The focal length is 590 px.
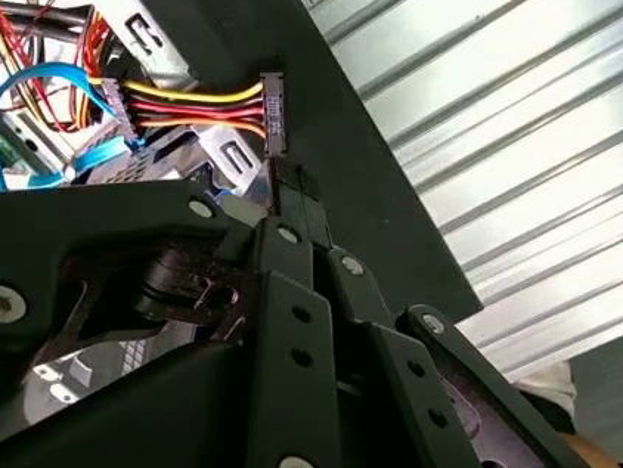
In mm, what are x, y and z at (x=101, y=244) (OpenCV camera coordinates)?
(-34, 2, 90)

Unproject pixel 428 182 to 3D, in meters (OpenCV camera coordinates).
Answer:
(0.077, -0.034, 0.400)

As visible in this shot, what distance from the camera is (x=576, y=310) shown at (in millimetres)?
475

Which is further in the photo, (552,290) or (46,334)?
(552,290)

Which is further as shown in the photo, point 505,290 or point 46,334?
point 505,290

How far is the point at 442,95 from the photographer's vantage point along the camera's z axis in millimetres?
368

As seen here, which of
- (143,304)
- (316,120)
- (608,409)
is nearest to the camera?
(143,304)

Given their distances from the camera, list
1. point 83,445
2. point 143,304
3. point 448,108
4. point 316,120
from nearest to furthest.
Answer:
point 83,445 < point 143,304 < point 316,120 < point 448,108

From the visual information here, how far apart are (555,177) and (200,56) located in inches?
12.33

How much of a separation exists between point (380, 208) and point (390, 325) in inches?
3.51

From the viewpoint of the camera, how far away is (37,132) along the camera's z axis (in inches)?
13.26

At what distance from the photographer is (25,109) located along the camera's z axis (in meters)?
0.322

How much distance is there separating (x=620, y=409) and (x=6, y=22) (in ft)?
6.289

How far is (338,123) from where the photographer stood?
180 millimetres

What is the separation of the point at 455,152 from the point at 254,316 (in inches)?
12.75

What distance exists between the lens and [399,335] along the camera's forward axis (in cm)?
10.3

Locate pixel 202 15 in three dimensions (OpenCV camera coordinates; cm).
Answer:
(-3.0, -6.0, 15.7)

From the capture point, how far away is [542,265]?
44.7 centimetres

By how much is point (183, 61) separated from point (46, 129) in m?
0.209

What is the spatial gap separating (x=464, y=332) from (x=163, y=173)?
0.328 meters

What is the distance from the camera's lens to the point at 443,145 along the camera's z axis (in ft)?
1.268

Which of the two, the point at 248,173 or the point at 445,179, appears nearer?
the point at 248,173

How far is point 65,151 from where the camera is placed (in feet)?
1.135
